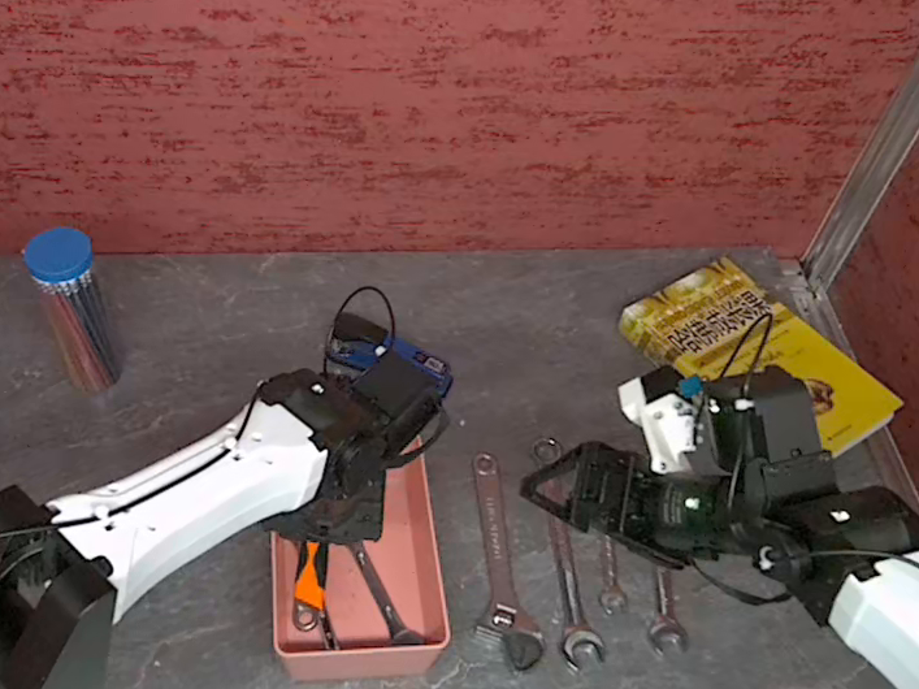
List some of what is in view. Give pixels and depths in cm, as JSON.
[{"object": "long silver combination wrench", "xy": [506, 610], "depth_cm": 92.7}, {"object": "blue capped clear tube", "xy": [59, 260], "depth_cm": 95.4}]
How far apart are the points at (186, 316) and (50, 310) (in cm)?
22.4
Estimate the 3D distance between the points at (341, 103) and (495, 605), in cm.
57.6
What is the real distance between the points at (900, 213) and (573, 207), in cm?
37.6
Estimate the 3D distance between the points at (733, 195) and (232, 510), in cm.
88.9
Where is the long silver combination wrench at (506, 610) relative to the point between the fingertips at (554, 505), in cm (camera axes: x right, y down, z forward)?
-1.7, 12.5, 12.9
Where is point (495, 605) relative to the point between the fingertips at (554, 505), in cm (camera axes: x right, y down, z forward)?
-2.6, 12.1, 13.2
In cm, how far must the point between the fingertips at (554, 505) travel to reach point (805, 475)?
22.4
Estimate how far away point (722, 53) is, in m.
1.035
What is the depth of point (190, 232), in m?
1.247
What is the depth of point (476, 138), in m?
1.125
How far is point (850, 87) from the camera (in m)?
1.072
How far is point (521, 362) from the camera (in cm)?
114.4
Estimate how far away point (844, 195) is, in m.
1.176
